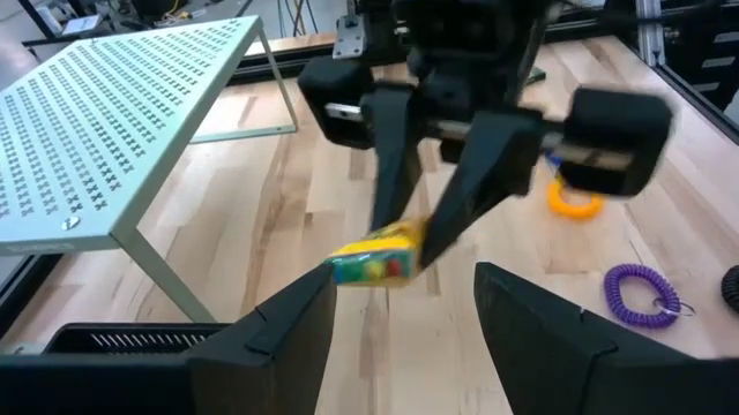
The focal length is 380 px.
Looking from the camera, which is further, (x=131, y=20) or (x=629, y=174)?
(x=131, y=20)

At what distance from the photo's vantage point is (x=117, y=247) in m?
0.202

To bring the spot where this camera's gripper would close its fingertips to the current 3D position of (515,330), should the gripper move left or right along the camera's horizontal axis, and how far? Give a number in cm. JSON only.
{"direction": "right", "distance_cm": 2.1}

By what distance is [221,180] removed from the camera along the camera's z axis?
1.522 feet

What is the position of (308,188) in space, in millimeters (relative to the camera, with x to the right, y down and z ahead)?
(-73, -26, 429)

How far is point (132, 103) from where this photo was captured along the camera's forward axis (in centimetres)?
30.1

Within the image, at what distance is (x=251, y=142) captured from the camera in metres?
0.515

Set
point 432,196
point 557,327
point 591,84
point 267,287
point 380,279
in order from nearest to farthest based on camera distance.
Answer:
point 557,327, point 380,279, point 267,287, point 432,196, point 591,84

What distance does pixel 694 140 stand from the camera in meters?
0.390

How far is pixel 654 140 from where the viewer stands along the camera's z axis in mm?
154

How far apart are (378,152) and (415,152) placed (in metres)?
0.024

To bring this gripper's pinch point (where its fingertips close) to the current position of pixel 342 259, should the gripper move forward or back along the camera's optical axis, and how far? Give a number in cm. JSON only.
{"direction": "forward", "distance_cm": 2.7}

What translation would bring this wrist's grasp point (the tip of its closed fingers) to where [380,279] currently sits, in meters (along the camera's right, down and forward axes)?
(-0.007, 0.006, 0.026)

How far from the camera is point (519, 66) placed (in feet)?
0.602

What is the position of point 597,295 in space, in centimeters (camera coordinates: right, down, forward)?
(17.6, 6.6, 29.0)

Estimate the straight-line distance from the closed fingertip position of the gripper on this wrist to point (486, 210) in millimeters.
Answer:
99

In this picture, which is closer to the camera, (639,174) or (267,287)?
(639,174)

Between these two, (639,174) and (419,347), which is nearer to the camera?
(639,174)

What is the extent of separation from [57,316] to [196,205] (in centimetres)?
16.6

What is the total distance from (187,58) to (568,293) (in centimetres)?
39.4

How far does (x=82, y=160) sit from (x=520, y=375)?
0.292m

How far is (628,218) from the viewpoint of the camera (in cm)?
33.5

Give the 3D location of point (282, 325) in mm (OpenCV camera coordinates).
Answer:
(-16, 21, 67)

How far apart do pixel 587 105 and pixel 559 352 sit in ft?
0.430

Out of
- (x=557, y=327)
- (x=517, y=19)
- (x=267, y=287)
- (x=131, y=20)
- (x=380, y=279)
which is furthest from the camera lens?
(x=131, y=20)

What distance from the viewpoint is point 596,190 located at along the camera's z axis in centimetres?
19.3

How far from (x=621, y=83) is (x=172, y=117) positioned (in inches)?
20.69
